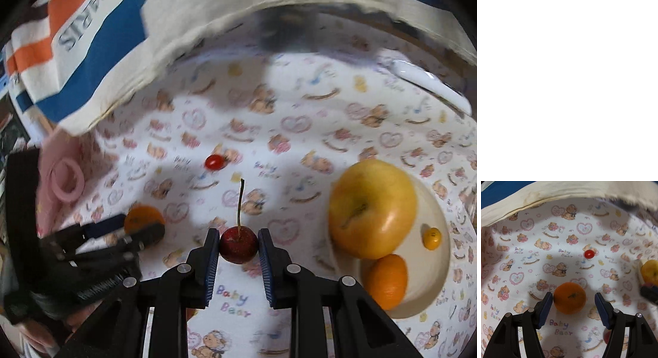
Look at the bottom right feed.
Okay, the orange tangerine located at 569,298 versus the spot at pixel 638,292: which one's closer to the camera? The orange tangerine located at 569,298, by the look of it.
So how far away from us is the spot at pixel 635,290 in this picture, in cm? Somewhere near 17.1 cm.
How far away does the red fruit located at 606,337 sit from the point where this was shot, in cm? The depth is 10.2 cm.
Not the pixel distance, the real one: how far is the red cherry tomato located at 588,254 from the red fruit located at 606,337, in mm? Straight line: 186 mm.
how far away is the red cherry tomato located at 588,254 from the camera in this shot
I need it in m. Looks like 0.202 m.
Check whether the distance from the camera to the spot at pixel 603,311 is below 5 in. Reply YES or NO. YES
